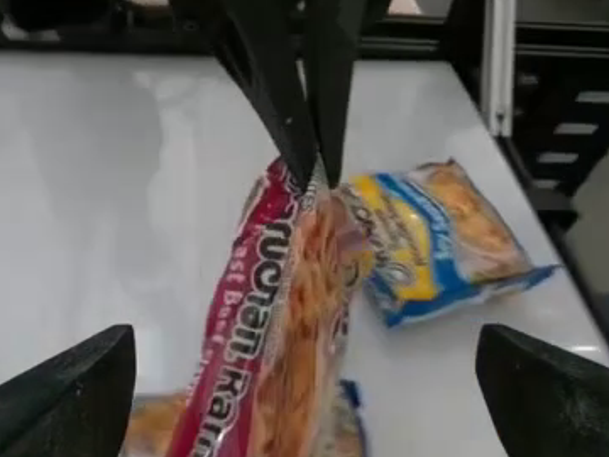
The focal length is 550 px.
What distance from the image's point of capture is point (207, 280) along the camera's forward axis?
0.356m

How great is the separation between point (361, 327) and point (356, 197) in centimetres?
8.9

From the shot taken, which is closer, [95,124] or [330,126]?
[330,126]

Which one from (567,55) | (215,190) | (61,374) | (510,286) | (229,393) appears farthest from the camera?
(567,55)

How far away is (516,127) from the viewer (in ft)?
2.168

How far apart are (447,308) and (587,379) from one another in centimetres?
26.8

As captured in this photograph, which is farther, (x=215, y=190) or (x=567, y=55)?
(x=567, y=55)

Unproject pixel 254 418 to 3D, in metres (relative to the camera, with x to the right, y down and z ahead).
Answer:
(-0.011, 0.043, 0.122)

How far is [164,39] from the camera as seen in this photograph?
51.5 cm

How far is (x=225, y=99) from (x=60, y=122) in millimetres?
143

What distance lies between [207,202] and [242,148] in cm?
6.9

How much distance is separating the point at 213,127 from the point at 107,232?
140 millimetres

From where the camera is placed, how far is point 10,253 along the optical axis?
1.136 feet

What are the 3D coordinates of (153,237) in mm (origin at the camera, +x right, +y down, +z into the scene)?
(-105, 6, 373)

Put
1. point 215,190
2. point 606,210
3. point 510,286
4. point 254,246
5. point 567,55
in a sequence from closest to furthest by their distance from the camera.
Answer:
point 254,246, point 510,286, point 215,190, point 567,55, point 606,210

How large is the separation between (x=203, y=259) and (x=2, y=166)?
176 millimetres

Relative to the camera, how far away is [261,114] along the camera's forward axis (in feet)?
0.532

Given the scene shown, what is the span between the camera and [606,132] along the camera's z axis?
0.682 metres

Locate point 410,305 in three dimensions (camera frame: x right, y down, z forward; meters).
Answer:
(0.062, 0.046, 0.328)

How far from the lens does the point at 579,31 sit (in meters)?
0.641

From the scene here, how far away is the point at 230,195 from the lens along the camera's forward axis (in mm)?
412

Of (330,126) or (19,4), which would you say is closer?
(330,126)

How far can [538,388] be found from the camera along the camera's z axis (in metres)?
0.089
